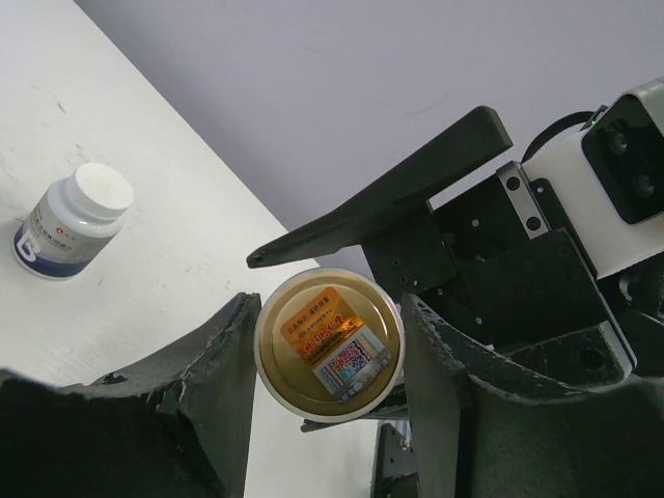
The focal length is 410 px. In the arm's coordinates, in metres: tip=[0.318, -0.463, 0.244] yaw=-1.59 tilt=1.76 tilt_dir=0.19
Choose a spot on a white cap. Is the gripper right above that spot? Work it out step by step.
White cap: at (98, 189)
Spot straight below the gripper: (62, 493)
Gap right in the picture: about -0.096 m, ignoring height (the point only appears right of the landing spot because of the viewpoint)
Gap up in the picture: about 0.124 m
Picture right, in the arm's axes = (cos(yaw), sin(yaw)) = (cos(-1.59), sin(-1.59)) = (-0.019, -1.000)
Picture up, in the arm's axes = (-sin(yaw), cos(yaw)) = (1.000, -0.019)
Move = gap right * picture right + gap up * picture up = -0.096 * (-0.019, -1.000) + 0.124 * (1.000, -0.019) = (0.126, 0.094) m
New position = tip + move = (0.318, -0.463) + (0.126, 0.094) = (0.444, -0.369) m
Length of the move = sqrt(0.126^2 + 0.094^2) = 0.157 m
Lined up (within 0.02 m)? 0.157 >= 0.02, so no
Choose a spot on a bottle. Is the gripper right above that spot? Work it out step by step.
Bottle: at (75, 220)
Spot straight below the gripper: (62, 493)
Gap right in the picture: about -0.094 m, ignoring height (the point only appears right of the landing spot because of the viewpoint)
Gap up in the picture: about 0.112 m
Picture right, in the arm's axes = (cos(yaw), sin(yaw)) = (cos(-1.59), sin(-1.59)) = (-0.019, -1.000)
Picture up, in the arm's axes = (-sin(yaw), cos(yaw)) = (1.000, -0.019)
Move = gap right * picture right + gap up * picture up = -0.094 * (-0.019, -1.000) + 0.112 * (1.000, -0.019) = (0.114, 0.092) m
New position = tip + move = (0.318, -0.463) + (0.114, 0.092) = (0.432, -0.371) m
Length of the move = sqrt(0.114^2 + 0.092^2) = 0.146 m
Lined up (within 0.02 m)? 0.146 >= 0.02, so no
